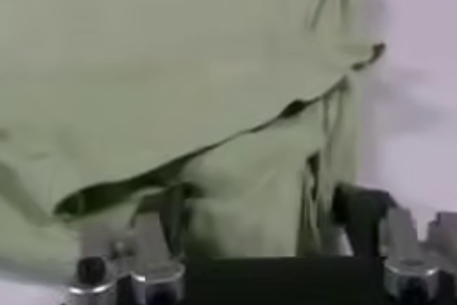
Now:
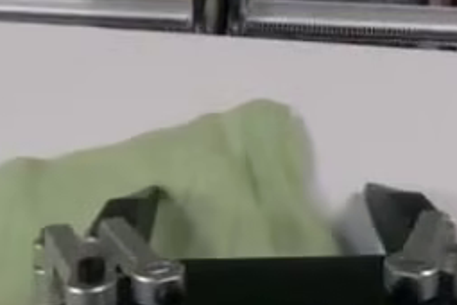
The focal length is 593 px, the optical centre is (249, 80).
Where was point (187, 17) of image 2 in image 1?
out of view
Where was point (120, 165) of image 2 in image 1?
out of view
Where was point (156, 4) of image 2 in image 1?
out of view
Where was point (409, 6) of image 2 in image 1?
out of view
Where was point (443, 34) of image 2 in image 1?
hidden
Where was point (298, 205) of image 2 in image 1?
out of view
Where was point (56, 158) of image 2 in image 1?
out of view
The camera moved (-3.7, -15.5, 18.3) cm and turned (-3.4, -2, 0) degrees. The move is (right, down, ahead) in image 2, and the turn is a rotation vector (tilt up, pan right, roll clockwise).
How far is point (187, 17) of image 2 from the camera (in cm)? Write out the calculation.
Same point in image 1: out of view, so can't triangulate
Estimated depth ≈ 104.4 cm
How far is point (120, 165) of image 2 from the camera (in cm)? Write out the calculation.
Same point in image 1: out of view, so can't triangulate
Estimated depth ≈ 23.7 cm
